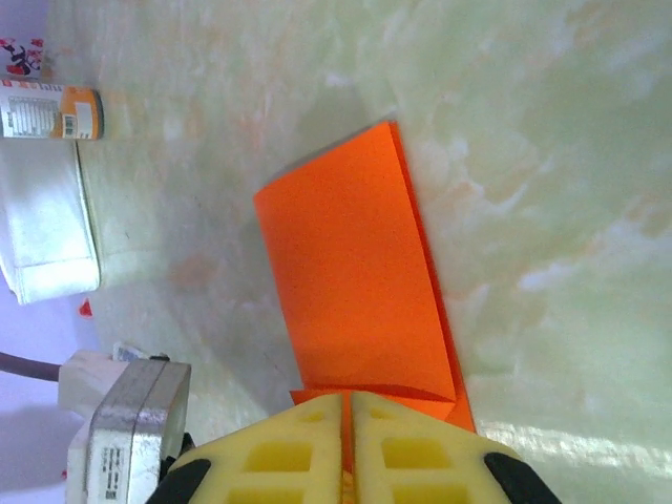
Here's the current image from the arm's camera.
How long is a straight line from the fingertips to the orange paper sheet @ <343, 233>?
8.9 centimetres
